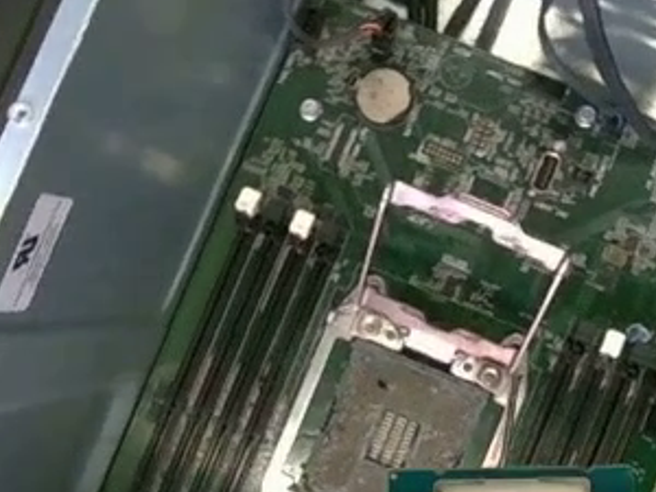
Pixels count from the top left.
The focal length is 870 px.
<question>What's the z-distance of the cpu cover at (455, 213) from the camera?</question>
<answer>0.310 meters.</answer>
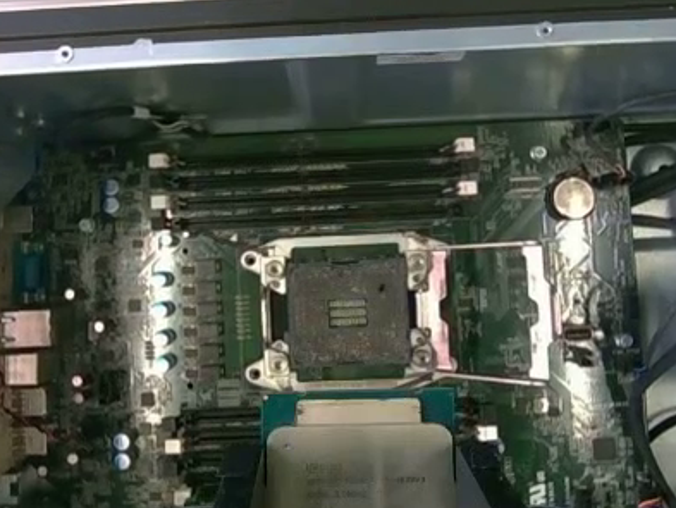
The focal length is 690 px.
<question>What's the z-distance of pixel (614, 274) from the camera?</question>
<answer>0.342 meters.</answer>
